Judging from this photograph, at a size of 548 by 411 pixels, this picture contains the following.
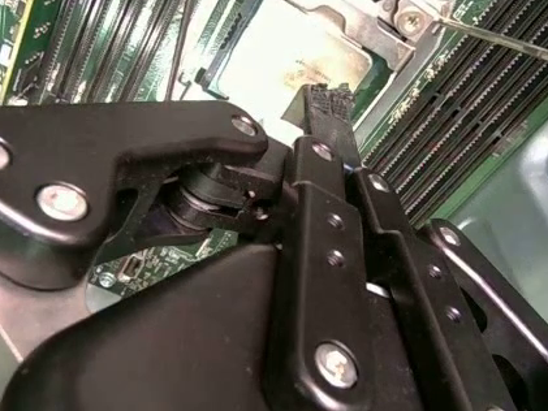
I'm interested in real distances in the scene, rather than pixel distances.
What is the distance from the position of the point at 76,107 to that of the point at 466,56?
13.5cm

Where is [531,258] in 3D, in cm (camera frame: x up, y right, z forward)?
(-1.8, 8.6, 16.9)

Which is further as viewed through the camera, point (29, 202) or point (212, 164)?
point (212, 164)

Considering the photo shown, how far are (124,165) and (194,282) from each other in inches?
0.99

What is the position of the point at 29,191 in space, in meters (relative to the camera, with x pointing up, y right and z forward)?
(0.002, -0.033, 0.071)

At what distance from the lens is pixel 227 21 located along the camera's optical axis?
17.1 centimetres

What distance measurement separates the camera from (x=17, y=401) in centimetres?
5.6

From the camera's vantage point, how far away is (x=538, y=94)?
181 millimetres

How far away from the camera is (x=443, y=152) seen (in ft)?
0.645

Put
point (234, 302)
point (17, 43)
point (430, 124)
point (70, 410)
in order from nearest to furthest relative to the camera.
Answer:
point (70, 410)
point (234, 302)
point (17, 43)
point (430, 124)

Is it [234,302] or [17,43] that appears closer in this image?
[234,302]

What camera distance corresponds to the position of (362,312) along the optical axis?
0.080 m

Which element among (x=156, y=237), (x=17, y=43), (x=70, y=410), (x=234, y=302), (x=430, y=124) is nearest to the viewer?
(x=70, y=410)

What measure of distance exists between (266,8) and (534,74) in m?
0.096

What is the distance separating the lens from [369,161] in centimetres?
20.0

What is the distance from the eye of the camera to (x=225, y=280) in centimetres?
8.2

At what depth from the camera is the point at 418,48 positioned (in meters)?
0.174

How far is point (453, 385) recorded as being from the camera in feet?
0.246

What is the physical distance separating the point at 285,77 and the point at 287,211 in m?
0.083

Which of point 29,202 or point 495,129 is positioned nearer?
point 29,202

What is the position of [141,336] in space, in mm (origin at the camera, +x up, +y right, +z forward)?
(-17, -17, 66)

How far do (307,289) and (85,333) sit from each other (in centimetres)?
3.2

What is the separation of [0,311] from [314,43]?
0.431 feet
